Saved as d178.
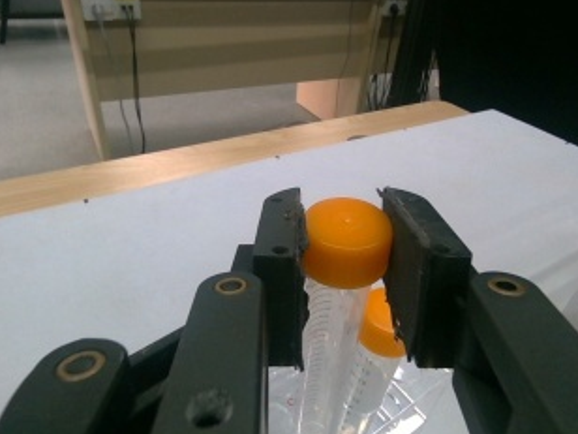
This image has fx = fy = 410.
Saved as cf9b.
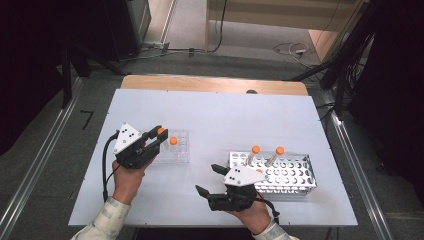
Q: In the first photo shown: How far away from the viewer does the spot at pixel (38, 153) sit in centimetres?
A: Looks like 181.9 cm.
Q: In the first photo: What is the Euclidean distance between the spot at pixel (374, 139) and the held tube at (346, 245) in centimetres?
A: Estimated: 44.5 cm.
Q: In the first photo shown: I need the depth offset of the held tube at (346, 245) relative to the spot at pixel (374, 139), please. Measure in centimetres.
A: That's about -42.2 cm.
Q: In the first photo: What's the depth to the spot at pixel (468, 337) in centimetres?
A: I'd say 7.3 cm.
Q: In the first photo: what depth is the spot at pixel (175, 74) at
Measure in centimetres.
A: I'd say 148.2 cm.
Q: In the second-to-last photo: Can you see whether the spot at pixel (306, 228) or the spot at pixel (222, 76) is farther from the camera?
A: The spot at pixel (222, 76), by depth.
